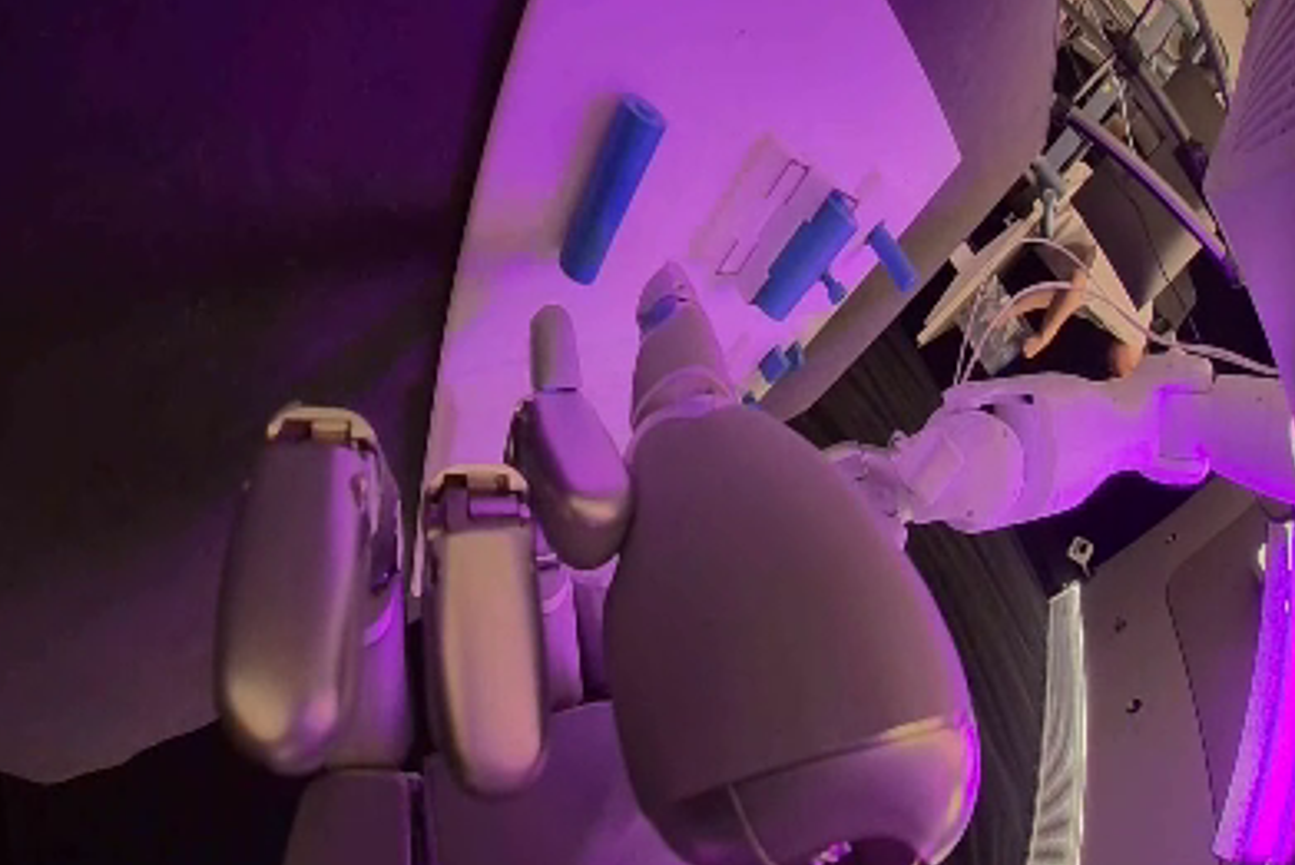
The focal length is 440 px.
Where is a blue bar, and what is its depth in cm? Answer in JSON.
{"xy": [611, 190], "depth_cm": 12.0}
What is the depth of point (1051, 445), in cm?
30.8
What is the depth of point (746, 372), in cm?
36.4
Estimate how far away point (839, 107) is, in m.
0.169
